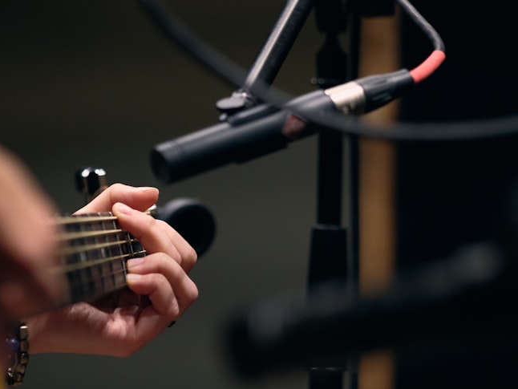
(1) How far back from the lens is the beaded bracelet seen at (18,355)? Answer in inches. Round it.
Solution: 31
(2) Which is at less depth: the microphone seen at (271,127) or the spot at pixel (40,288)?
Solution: spot at pixel (40,288)
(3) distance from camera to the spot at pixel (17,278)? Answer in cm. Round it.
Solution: 55
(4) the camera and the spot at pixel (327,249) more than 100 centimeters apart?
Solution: No.
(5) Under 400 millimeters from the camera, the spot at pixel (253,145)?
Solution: No.
